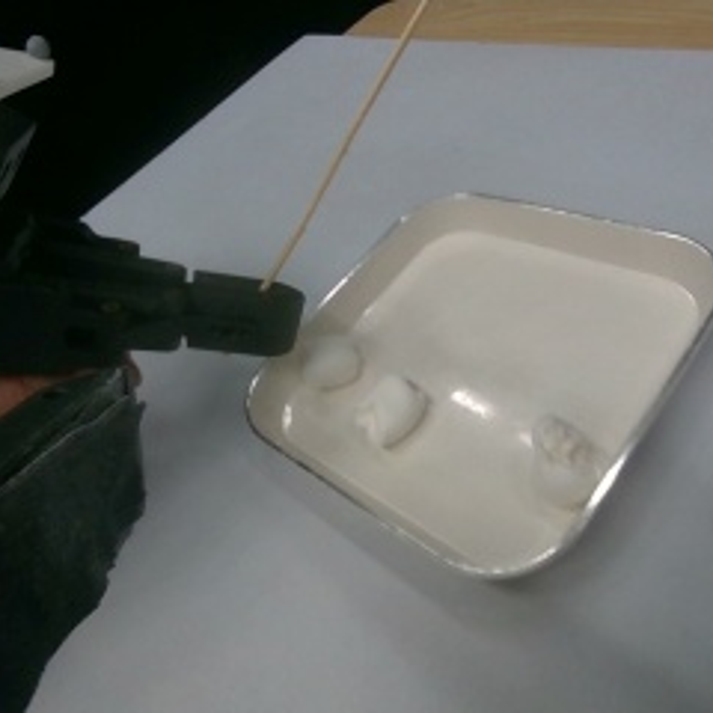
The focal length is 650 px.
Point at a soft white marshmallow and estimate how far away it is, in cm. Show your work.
Position in the image: (390, 408)
Endpoints: (365, 436), (415, 386)
Size in pixels = √((415 − 365)² + (436 − 386)²) = 71 px
True size ≈ 2.7 cm
Distance from the camera = focal length × true size / size in pixels = 650 × 2.7 / 71 = 24.7 cm
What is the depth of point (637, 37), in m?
0.40
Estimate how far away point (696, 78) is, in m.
0.33
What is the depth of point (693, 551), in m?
0.19
